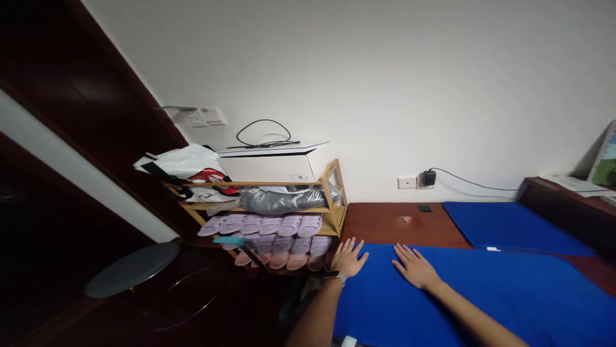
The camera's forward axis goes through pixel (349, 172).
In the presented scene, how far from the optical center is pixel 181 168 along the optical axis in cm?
54.3

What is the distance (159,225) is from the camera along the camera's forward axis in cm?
132.8

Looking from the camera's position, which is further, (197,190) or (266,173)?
(197,190)

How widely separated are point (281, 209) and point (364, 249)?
364mm

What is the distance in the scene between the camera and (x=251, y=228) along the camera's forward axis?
756mm

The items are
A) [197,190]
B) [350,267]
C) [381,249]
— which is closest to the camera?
[350,267]

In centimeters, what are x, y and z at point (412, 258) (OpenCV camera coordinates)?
(20.6, 37.4, 50.5)

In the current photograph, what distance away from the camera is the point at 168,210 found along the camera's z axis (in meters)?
1.324

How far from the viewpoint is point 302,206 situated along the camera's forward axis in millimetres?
572

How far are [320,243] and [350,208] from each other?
27.5cm

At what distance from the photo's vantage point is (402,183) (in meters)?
0.756

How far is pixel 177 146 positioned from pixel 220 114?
372 mm

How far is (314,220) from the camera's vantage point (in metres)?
0.716

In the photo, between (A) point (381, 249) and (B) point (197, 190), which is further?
(B) point (197, 190)

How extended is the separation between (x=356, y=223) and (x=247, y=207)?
0.464 meters

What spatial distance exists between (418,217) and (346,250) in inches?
15.28

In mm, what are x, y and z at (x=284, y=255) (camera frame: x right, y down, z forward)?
(-387, 655, 920)

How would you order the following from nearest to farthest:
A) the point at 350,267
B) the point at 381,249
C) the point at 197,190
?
the point at 350,267 < the point at 381,249 < the point at 197,190

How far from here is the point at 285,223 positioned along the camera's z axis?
0.726 metres

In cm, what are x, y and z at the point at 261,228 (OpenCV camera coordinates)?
(-41.8, 35.4, 73.6)

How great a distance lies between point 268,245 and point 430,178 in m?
0.920

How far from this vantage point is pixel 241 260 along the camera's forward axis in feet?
3.102
